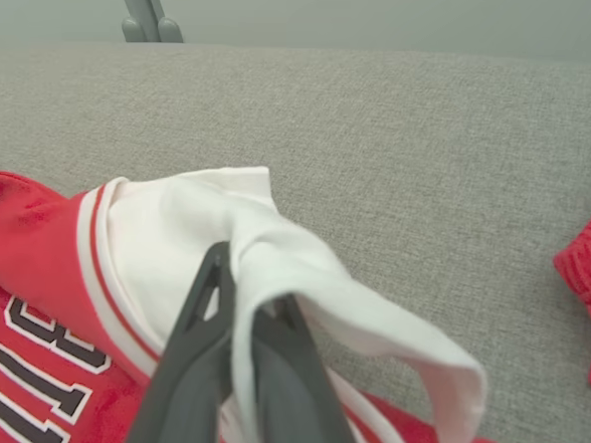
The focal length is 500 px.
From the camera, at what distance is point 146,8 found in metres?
0.74

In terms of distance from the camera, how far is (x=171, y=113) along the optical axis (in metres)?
0.30

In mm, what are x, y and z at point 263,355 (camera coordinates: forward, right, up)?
(75, -5, -20)

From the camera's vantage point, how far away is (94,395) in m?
0.17

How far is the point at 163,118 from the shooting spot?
0.30 meters

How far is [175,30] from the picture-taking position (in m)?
0.75

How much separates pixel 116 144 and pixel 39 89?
0.433 feet

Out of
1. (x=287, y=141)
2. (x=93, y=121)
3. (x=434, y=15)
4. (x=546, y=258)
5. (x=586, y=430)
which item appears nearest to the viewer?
(x=586, y=430)

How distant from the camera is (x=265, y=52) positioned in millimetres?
345

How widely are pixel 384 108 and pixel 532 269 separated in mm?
118

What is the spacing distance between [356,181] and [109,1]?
0.69 m

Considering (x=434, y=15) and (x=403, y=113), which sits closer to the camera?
(x=403, y=113)

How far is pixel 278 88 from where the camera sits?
0.30 meters

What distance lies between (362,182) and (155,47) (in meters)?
0.24

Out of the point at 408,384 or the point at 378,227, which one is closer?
the point at 408,384

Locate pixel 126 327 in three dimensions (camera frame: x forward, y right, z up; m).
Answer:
(0.124, -0.043, -0.028)

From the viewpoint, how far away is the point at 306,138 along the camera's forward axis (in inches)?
10.23

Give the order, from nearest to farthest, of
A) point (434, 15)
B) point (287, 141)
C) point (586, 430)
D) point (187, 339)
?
1. point (187, 339)
2. point (586, 430)
3. point (287, 141)
4. point (434, 15)

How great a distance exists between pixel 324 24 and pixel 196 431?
65.0cm

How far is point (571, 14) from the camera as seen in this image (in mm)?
528

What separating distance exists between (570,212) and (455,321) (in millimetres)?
71

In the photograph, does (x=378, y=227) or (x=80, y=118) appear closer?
(x=378, y=227)

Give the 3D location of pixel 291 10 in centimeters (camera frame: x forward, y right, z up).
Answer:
(65.0, -0.4, 27.6)
